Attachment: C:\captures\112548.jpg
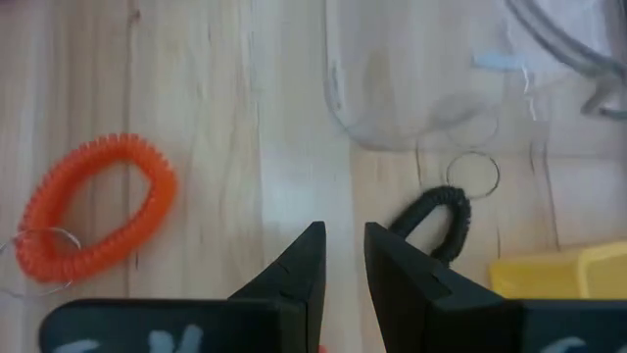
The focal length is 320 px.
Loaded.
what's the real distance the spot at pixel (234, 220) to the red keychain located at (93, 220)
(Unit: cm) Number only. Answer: 5.3
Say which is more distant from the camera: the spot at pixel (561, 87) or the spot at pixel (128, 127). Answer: spot at pixel (561, 87)
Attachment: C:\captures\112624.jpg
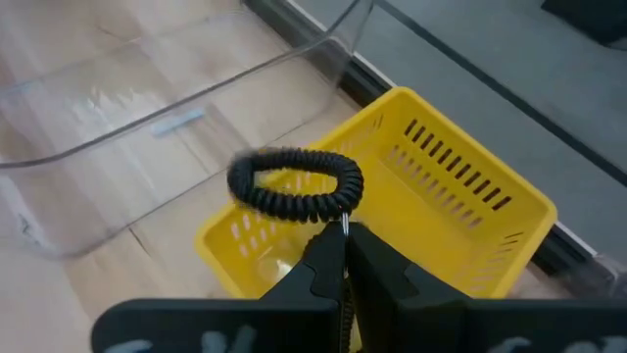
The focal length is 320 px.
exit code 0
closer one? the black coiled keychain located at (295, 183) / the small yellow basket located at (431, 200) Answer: black coiled keychain
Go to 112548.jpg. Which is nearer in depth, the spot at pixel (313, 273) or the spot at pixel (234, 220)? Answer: spot at pixel (313, 273)
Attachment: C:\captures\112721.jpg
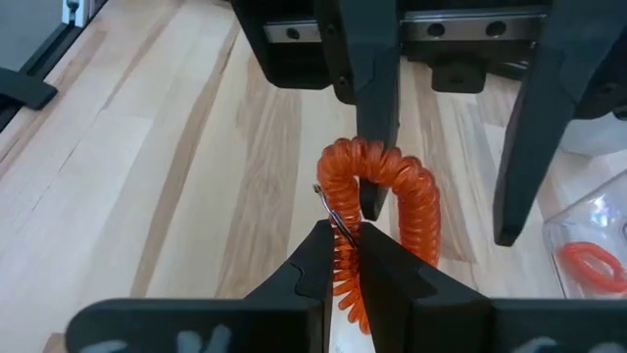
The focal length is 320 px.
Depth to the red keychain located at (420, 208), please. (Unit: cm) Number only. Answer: 9.5
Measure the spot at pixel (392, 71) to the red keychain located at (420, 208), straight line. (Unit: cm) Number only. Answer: 4.4
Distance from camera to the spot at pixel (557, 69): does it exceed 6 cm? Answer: yes
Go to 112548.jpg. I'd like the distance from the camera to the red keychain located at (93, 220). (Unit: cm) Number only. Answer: 12.2
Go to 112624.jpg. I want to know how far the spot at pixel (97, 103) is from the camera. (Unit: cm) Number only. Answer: 23.0
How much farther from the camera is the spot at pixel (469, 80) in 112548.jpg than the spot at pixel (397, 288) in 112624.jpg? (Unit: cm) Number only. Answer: 12.1
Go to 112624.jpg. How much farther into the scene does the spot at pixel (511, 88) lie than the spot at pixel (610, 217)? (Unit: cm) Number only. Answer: 30.1
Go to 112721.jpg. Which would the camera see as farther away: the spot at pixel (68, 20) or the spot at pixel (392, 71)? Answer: spot at pixel (68, 20)
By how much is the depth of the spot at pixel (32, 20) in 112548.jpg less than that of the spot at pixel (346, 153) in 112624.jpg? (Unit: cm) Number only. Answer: 6.8
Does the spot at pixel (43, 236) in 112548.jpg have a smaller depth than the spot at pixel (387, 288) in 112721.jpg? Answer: no
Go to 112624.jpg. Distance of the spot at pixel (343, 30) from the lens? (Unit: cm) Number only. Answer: 25.4
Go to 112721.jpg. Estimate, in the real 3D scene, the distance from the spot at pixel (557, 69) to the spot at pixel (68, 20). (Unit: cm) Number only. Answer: 40.5
